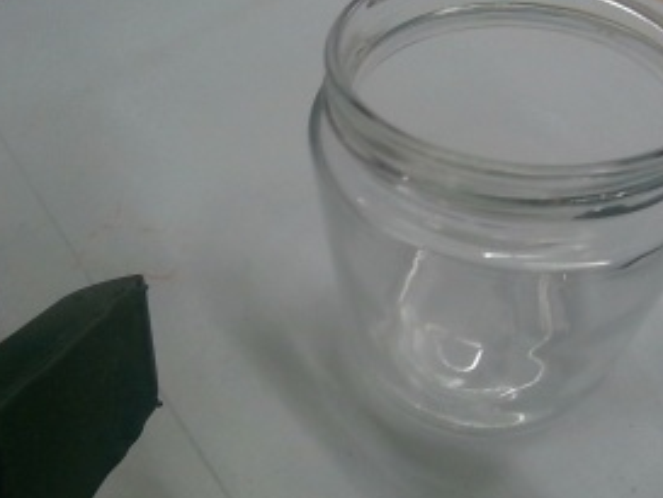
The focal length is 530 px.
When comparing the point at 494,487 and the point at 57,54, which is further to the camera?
the point at 57,54

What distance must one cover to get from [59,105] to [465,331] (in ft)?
0.792

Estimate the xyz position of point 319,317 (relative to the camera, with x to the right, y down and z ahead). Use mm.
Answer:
(-4, 24, 187)

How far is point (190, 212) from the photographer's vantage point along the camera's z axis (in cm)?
22.7

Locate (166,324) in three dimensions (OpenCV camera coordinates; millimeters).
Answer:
(-59, 27, 193)

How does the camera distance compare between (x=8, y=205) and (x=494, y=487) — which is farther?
(x=8, y=205)

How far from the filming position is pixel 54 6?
35.8 cm

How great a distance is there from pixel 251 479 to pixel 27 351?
104 millimetres

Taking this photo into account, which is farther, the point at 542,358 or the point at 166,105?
the point at 166,105

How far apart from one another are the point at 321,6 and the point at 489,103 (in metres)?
0.135

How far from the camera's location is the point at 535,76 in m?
0.264

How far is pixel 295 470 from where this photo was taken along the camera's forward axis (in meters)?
0.155

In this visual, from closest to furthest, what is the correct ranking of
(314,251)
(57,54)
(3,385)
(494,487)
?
(3,385) < (494,487) < (314,251) < (57,54)

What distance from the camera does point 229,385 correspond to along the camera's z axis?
0.175 m

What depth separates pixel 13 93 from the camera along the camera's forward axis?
0.298 metres

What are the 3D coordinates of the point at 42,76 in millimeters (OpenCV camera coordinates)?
(-161, -96, 307)

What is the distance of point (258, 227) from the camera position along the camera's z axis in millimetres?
218

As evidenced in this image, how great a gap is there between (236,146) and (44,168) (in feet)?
0.295

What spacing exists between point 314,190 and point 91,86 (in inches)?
6.06

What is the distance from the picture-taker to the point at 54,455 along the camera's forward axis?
0.064 m

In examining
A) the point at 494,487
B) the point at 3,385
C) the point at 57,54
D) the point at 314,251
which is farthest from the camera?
the point at 57,54

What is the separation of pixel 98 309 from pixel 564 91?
0.247 metres

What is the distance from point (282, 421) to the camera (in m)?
0.165
